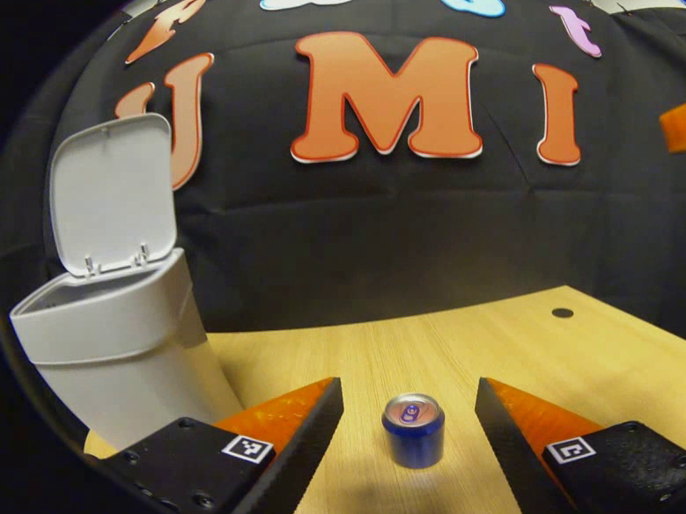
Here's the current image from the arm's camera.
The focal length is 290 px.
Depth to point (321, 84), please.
approx. 43.9 cm
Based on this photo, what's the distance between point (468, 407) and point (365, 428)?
approx. 15.9 cm
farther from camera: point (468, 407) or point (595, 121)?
point (595, 121)
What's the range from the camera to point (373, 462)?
approx. 27.5 cm
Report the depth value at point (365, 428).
approx. 34.4 cm
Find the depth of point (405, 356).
approx. 50.9 cm
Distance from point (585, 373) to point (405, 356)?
approx. 34.5 cm
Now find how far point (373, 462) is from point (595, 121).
approx. 95.2 cm
